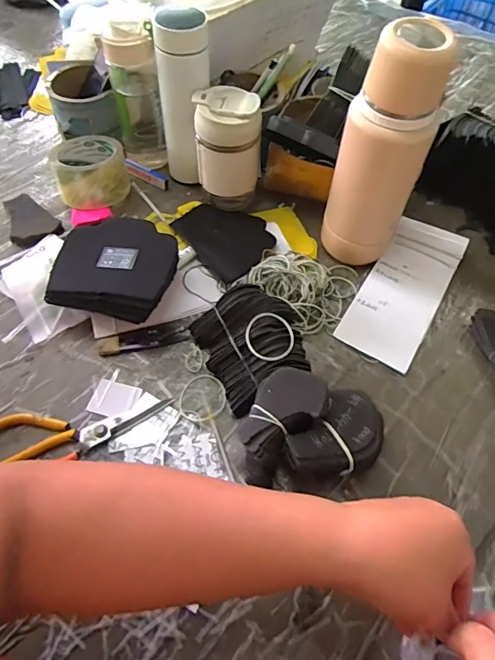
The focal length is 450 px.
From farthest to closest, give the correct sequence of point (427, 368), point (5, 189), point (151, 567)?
1. point (5, 189)
2. point (427, 368)
3. point (151, 567)

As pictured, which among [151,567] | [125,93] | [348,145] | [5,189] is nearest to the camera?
[151,567]

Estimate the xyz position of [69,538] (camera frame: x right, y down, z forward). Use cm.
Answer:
(-10.3, 11.8, 27.8)

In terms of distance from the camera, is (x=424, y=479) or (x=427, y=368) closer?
(x=424, y=479)

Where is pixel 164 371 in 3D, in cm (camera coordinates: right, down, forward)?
(-9.1, 4.1, 50.2)

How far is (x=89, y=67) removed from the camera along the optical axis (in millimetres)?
632

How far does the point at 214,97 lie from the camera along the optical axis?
510 mm

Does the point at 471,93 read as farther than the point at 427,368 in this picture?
Yes

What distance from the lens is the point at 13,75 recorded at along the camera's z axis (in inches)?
30.81

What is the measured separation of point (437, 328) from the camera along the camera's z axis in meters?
0.537

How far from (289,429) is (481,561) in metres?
0.204

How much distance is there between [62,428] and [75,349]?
91 millimetres

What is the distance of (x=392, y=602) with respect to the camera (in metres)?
0.276

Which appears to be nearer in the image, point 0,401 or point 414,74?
point 414,74

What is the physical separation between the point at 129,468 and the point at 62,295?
25.2 cm

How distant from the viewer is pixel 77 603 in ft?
0.947

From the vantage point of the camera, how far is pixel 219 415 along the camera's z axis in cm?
47.7

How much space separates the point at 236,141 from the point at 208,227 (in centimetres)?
11.8

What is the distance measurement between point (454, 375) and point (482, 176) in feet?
0.912

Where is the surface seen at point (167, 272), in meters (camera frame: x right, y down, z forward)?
(-0.089, -0.067, 0.491)

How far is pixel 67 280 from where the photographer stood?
0.488m

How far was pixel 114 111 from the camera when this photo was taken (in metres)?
0.621

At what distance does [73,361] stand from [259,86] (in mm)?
458
